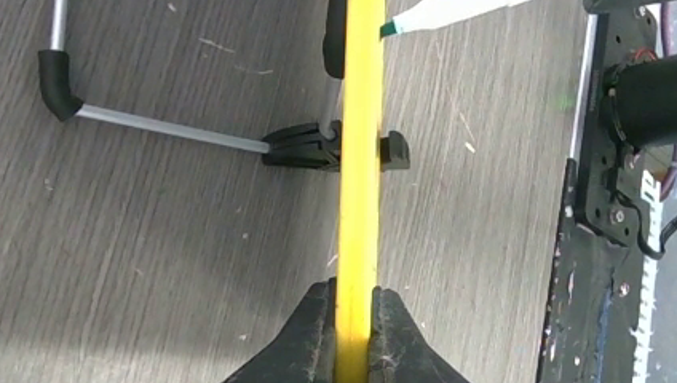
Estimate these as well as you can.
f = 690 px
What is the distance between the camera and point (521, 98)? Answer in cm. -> 45.3
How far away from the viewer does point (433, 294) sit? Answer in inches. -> 15.0
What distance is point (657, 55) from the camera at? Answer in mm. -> 561
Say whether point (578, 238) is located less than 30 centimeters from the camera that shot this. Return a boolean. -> false
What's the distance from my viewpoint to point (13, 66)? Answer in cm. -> 25.8
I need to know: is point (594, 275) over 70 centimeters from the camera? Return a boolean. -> false
